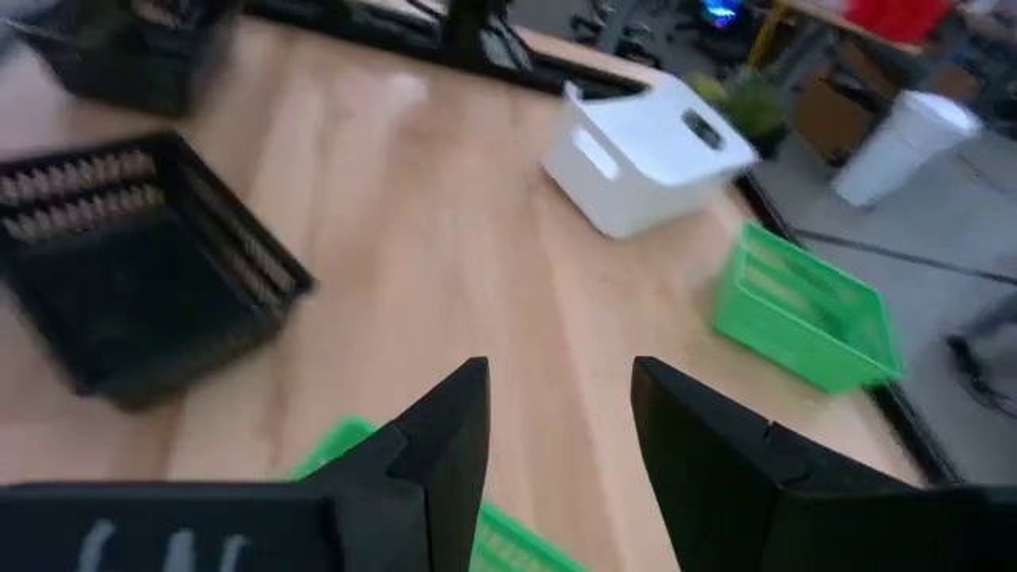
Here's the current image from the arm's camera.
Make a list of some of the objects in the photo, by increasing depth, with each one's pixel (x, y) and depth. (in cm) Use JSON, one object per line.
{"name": "black plastic basket", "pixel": [142, 274], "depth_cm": 30.1}
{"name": "black plastic basket", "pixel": [102, 50], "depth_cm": 34.5}
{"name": "white plastic bin", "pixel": [631, 166], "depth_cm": 42.6}
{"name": "green plastic basket", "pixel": [809, 316], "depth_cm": 50.1}
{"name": "green plant", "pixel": [752, 105], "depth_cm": 58.5}
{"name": "white trash can", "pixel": [919, 126], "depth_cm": 254.0}

